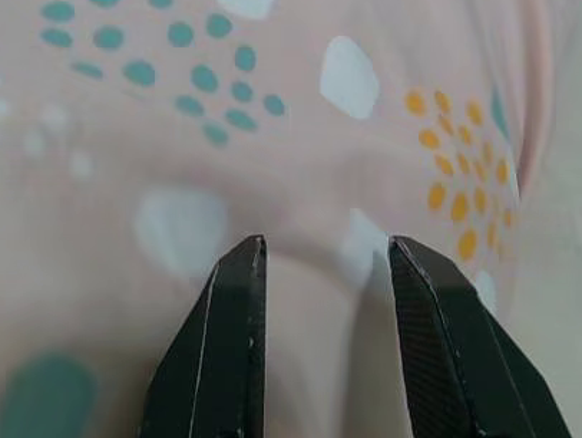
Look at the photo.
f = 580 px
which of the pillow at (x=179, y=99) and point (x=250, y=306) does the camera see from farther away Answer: the pillow at (x=179, y=99)
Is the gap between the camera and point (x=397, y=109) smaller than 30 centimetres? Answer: yep
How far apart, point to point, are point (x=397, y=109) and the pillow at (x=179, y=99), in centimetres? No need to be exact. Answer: 5 centimetres
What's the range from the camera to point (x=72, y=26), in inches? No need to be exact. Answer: 4 inches
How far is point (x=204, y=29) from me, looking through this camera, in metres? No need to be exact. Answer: 0.12 metres
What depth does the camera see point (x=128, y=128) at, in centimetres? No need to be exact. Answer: 10 centimetres
